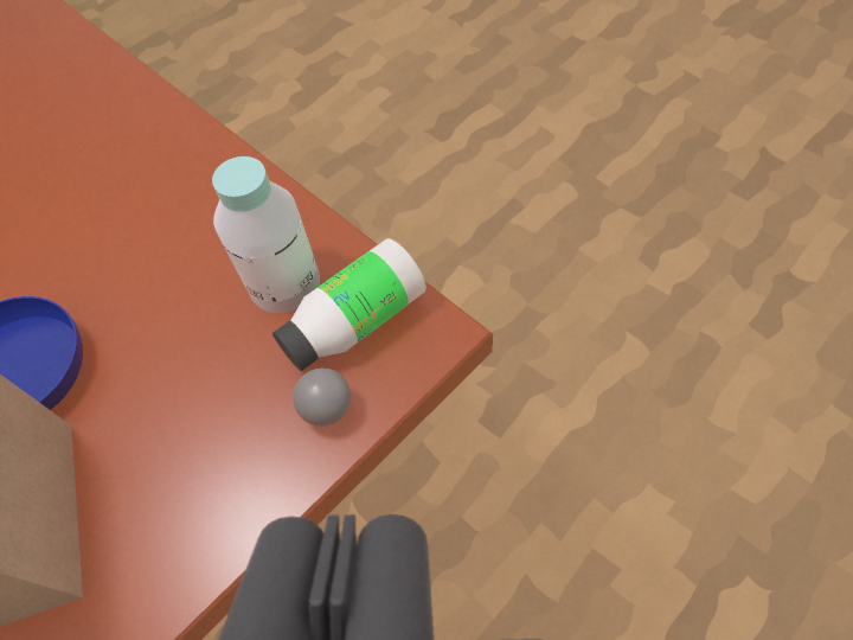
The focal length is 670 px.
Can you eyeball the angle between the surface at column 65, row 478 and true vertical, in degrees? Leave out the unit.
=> 0
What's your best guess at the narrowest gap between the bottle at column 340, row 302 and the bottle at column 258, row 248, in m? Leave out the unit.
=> 0.013
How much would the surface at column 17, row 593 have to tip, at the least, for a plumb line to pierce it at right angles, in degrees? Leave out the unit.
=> 90
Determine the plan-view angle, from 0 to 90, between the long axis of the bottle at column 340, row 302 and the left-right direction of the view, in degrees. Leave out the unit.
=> 41
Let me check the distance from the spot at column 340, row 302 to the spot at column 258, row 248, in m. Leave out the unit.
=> 0.058
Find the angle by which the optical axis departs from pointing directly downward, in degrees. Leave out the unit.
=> 31
